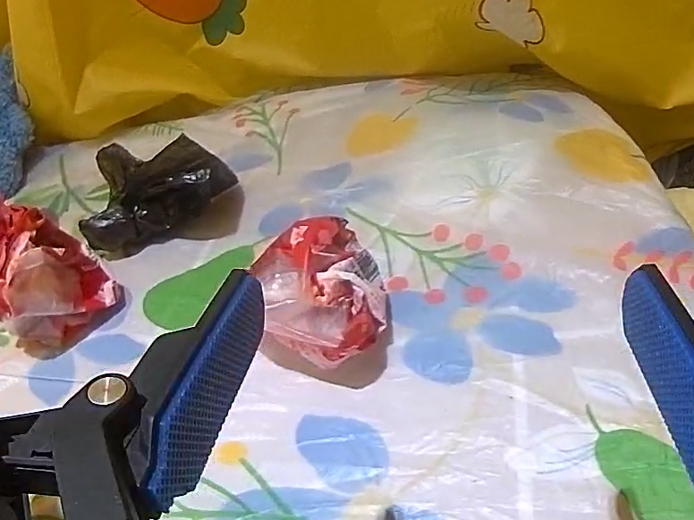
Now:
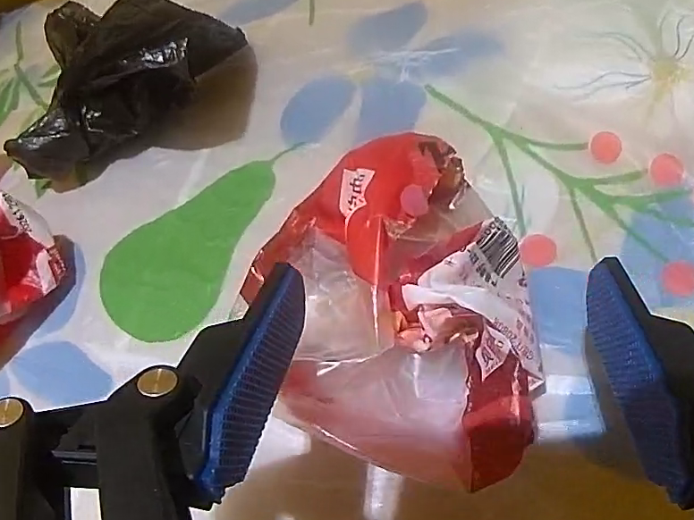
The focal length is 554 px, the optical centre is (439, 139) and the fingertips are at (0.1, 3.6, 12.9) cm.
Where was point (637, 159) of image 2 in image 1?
[458, 238]
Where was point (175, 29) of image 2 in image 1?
[203, 163]
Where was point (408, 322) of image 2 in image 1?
[319, 291]
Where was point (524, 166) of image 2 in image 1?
[395, 246]
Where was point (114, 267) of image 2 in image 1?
[152, 297]
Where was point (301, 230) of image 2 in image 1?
[272, 254]
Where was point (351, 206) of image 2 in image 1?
[295, 241]
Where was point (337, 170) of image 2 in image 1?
[289, 229]
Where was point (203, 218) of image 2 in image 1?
[210, 273]
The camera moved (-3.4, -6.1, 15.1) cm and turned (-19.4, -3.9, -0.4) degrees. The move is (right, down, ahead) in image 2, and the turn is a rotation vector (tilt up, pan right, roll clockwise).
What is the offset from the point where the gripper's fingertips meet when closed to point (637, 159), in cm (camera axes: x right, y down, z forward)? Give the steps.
Match in image 1: (458, 238)
Lens distortion: small
Corrected for the turn = (458, 238) rotated by (19.4, 3.9, 0.4) degrees = (496, 49)
Shift in x = 496 - 637 = -141 px
Pixels from centre = 496 - 439 = 57 px
Depth = (focal length · move right - pixels from centre · move ahead) / shift = (554 · (-3.4) - 57 · 15.1) / (-141) = (-1883.6 - 860.7) / (-141) = -2744.3 / (-141) = 19.5 cm
Right of the camera ≈ 7.3 cm
Down from the camera ≈ 0.8 cm
Offset = (right, down, depth) - fingertips = (7.3, 0.8, 19.5) - (0.1, 3.6, 12.9) = (7.2, -2.8, 6.6) cm
Between the fingers? no
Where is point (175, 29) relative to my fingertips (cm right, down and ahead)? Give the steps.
Match in image 1: (203, 163)
Lens distortion: noticeable, but triangulation still works here
Corrected for the turn = (203, 163) rotated by (19.4, 3.9, 0.4) degrees = (238, -29)
Shift in x = 238 - 175 = 63 px
Pixels from centre = 238 - 439 = -201 px
Depth = (focal length · move right - pixels from centre · move ahead) / shift = (554 · (-3.4) - (-201) · 15.1) / 63 = (-1883.6 - (-3035.1)) / 63 = 1151.5 / 63 = 18.3 cm
Right of the camera ≈ -9.6 cm
Down from the camera ≈ -4.0 cm
Offset = (right, down, depth) - fingertips = (-9.6, -4.0, 18.3) - (0.1, 3.6, 12.9) = (-9.7, -7.6, 5.4) cm
Between the fingers? no
